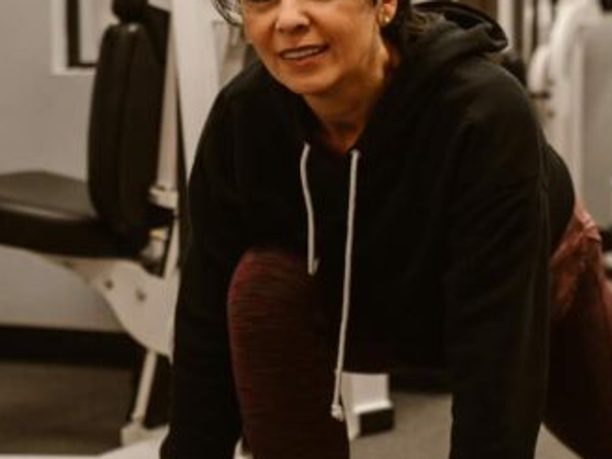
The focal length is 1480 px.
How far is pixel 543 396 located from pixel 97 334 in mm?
1792

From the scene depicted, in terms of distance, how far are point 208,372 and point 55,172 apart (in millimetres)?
1544

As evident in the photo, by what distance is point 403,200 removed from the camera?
1525mm

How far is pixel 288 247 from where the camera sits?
1.62m

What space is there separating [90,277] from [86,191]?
0.54 ft

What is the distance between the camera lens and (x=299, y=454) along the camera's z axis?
5.07ft

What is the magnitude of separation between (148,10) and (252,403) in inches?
35.9

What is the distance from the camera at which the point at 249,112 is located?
1594mm

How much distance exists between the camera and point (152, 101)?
2.26 meters

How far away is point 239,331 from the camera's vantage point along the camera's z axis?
1.57m

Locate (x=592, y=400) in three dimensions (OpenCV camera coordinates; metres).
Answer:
(0.34, 0.20, 1.78)

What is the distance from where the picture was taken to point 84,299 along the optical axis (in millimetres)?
3144

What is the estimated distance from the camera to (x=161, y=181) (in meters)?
2.31

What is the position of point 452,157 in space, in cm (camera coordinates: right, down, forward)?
(15, -7, 148)

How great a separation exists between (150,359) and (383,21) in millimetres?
1114

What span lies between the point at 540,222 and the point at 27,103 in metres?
1.90

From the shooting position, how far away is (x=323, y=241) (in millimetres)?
1592

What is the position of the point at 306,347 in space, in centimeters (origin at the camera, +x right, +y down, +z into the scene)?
(0, 12, 158)
